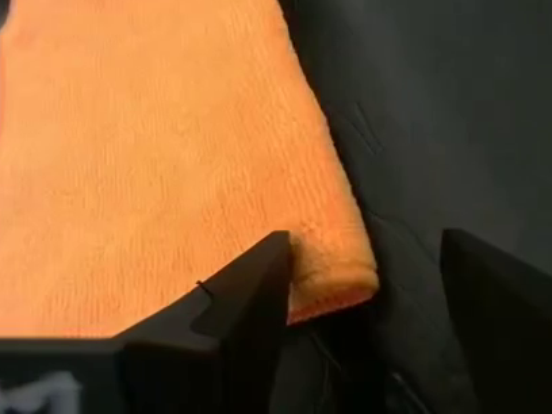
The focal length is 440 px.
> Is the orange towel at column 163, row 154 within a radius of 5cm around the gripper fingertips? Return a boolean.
false
